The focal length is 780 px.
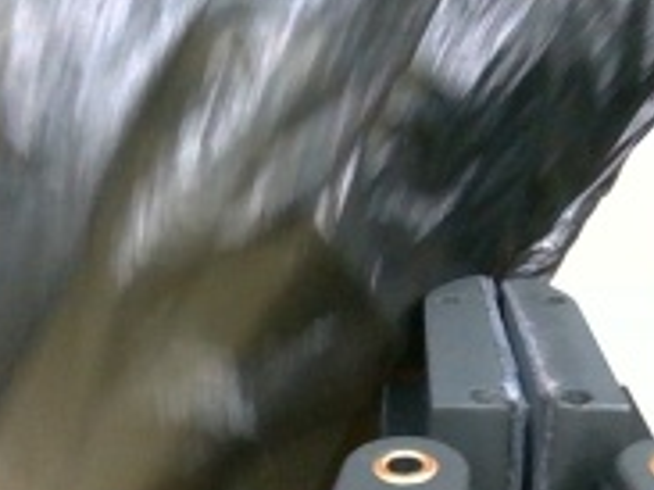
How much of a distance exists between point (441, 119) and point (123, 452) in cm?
5.9

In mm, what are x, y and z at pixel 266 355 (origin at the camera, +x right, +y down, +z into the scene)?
(-7, 14, 102)

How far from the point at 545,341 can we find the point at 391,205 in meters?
0.028

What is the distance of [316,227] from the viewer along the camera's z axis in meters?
0.098

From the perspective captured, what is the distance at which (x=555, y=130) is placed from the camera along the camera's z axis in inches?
4.77

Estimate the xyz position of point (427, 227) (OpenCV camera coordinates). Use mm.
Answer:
(15, -3, 111)

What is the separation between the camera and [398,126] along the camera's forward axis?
10.2cm

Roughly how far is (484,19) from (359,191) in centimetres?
3.0

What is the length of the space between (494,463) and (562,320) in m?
0.026

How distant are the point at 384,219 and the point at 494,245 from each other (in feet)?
0.089

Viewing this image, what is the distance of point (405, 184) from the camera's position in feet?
0.347

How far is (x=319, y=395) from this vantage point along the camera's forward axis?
4.34 inches

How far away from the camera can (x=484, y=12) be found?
10.5cm

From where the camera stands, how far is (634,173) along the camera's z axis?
436 millimetres

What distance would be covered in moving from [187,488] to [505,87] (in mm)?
70

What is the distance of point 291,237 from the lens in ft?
0.320

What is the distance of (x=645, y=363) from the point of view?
33.0cm

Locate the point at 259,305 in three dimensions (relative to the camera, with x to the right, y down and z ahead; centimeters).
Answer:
(-0.8, 0.8, 9.9)
